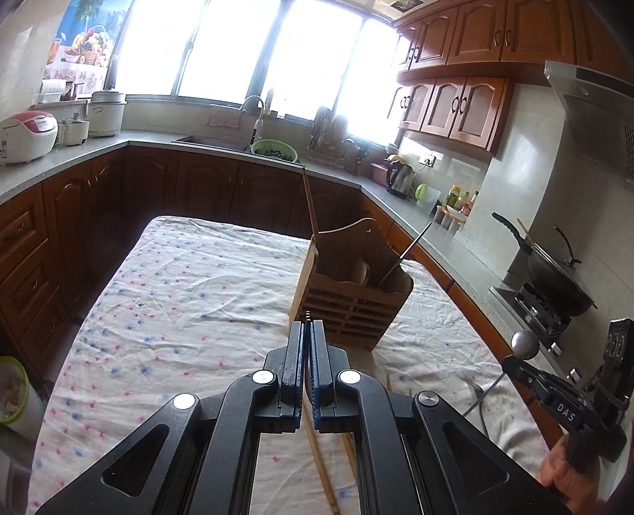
[request] Tell me the distance from the viewpoint to point x=129, y=96.
a. 793 millimetres
b. 1254 millimetres
[reply] b
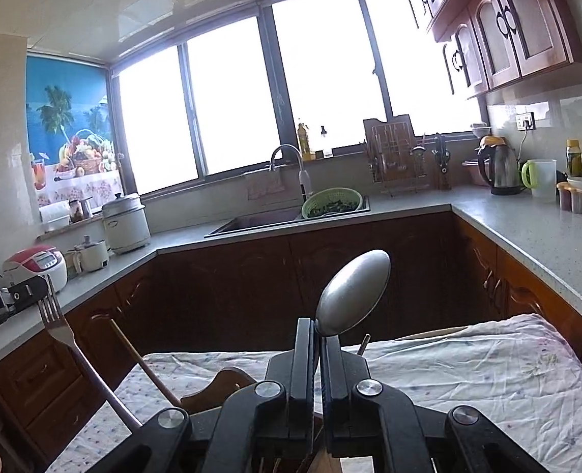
[request] Tell me the distance from the viewpoint to point x=106, y=32.
a. 1446 millimetres
b. 779 millimetres
[reply] a
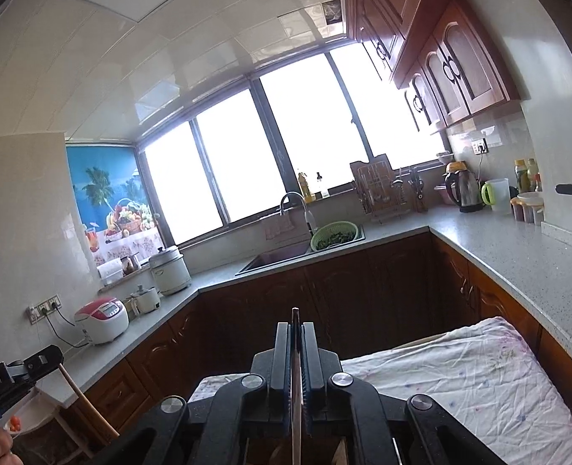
[request] Tell me the distance from the viewpoint to point x=225, y=208.
a. 2084 millimetres
b. 3187 millimetres
[reply] a
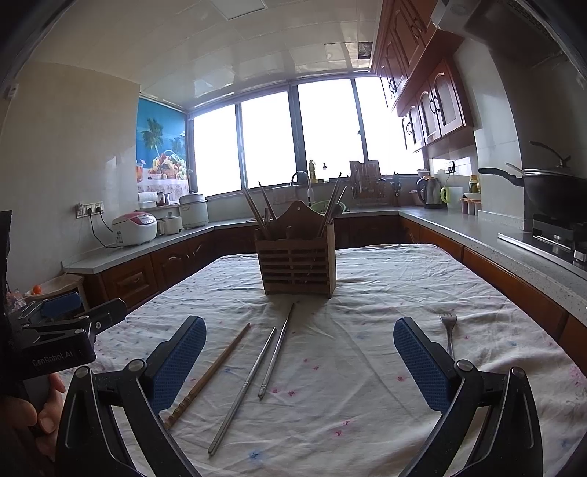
[request] Tell me the distance from the viewpoint to point x=367, y=295.
a. 94 millimetres
b. 737 millimetres
c. 370 millimetres
d. 186 millimetres
[reply] c
